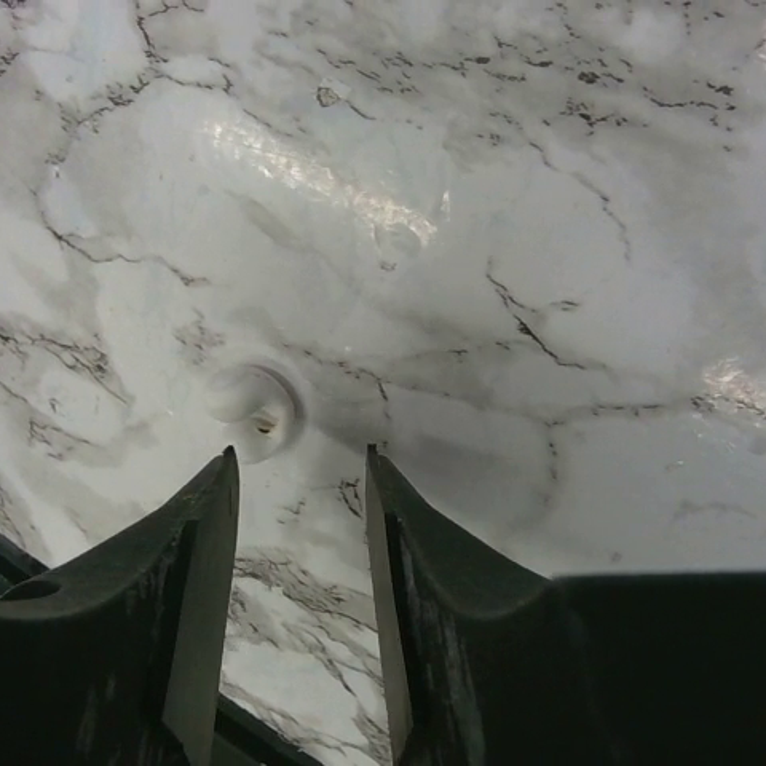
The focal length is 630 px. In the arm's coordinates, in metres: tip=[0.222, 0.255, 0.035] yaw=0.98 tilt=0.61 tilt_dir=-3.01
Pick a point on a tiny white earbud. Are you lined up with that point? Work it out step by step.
Tiny white earbud: at (249, 398)
Where the gripper would land if lowered straight down: (337, 429)
Gap right in the image ≈ -0.026 m
Gap up in the image ≈ 0.005 m
Image right, in the arm's axes = (cos(yaw), sin(yaw)) = (cos(0.98), sin(0.98)) = (0.557, 0.830)
Image up, in the arm's axes = (-sin(yaw), cos(yaw)) = (-0.830, 0.557)
Move = gap right × image right + gap up × image up = -0.026 × (0.557, 0.830) + 0.005 × (-0.830, 0.557) = (-0.019, -0.019) m
Target = tip + move = (0.222, 0.255) + (-0.019, -0.019) = (0.203, 0.236) m
Length of the move = √((-0.019)² + (-0.019)²) = 0.027 m
Lined up (within 0.02 m)? 0.027 ≥ 0.02, so no
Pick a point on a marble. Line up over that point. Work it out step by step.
Marble: at (519, 235)
Where the gripper would land if lowered straight down: (337, 429)
Gap right in the image ≈ 0.042 m
Gap up in the image ≈ 0.054 m
Image right, in the arm's axes = (cos(yaw), sin(yaw)) = (cos(0.98), sin(0.98)) = (0.557, 0.830)
Image up, in the arm's axes = (-sin(yaw), cos(yaw)) = (-0.830, 0.557)
Move = gap right × image right + gap up × image up = 0.042 × (0.557, 0.830) + 0.054 × (-0.830, 0.557) = (-0.021, 0.065) m
Target = tip + move = (0.222, 0.255) + (-0.021, 0.065) = (0.201, 0.320) m
Length of the move = √((-0.021)² + 0.065²) = 0.068 m
Lined up before the move (within 0.02 m)? 0.068 ≥ 0.02, so no
